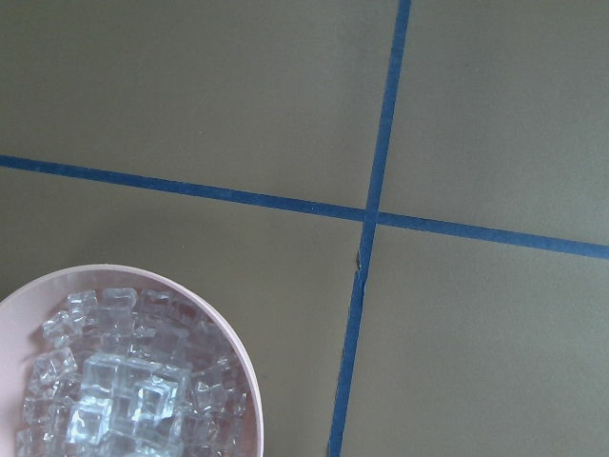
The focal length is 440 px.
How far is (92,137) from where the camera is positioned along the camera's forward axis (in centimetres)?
38.1

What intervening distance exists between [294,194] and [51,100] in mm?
232

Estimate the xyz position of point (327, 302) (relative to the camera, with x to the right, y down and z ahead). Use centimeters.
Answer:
(1.8, 6.0, 35.3)

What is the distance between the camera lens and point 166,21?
0.39 meters

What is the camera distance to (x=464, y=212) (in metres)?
0.35

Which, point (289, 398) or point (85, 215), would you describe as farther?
point (85, 215)

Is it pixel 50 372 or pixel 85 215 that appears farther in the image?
pixel 85 215

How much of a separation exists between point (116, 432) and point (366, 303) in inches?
7.93

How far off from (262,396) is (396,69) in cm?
28.7

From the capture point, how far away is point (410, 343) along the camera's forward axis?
0.34 m

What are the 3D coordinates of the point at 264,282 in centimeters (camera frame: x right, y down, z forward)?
(-3.4, 4.5, 35.8)

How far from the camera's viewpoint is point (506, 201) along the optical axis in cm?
34.8

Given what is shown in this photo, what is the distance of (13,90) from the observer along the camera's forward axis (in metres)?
0.39

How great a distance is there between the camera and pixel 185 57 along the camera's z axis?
381mm

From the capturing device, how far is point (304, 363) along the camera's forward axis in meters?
0.35

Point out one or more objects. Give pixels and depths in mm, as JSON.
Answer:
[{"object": "ice", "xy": [125, 382], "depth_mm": 300}]

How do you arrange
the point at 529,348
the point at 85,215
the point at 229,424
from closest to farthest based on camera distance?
the point at 229,424 < the point at 529,348 < the point at 85,215

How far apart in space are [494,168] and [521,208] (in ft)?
0.12
